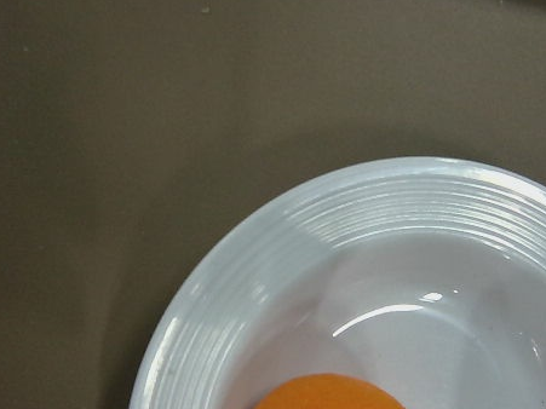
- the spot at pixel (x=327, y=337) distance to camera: 219 millimetres
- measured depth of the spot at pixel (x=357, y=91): 232 millimetres
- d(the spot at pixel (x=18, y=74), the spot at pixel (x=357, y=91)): 133 millimetres
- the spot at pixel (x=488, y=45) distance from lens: 236 millimetres
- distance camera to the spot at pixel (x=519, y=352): 225 millimetres
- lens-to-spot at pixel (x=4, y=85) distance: 221 millimetres
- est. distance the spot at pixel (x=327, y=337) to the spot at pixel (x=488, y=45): 140 millimetres
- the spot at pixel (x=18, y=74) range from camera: 221 millimetres
